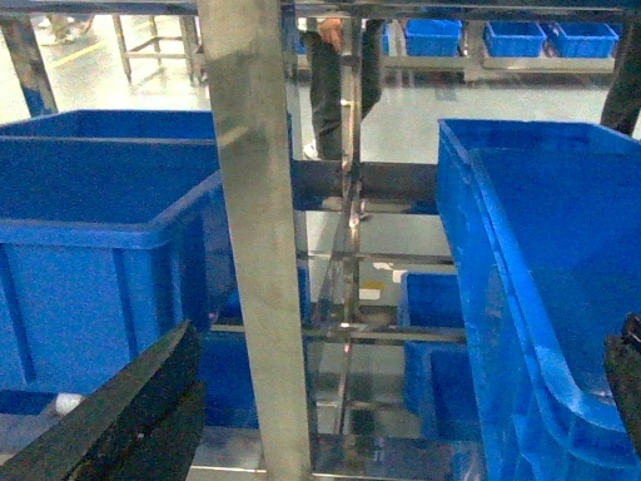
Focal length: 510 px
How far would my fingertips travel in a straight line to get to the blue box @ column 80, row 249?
About 15.2 in from the blue box @ column 80, row 249.
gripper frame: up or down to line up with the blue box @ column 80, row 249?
Move the gripper down.
